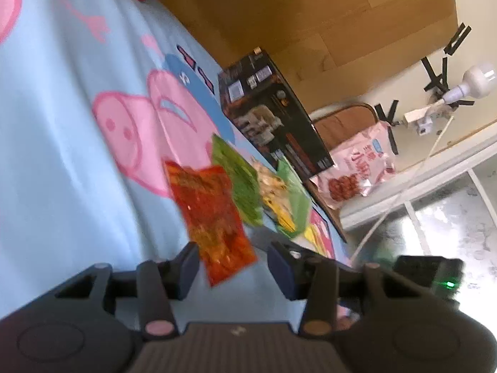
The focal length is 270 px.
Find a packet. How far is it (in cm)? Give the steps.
Location: (239, 177)
Endpoints: (217, 135), (262, 220)
Size in the image = sqrt((262 - 217)^2 + (220 - 135)^2) = 96 px
True size: about 9.6 cm
Depth = focal length * true size / size in the image = 270 * 9.6 / 96 = 27.0 cm
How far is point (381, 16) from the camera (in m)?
0.371
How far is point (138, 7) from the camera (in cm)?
24.5
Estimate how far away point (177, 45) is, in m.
0.294
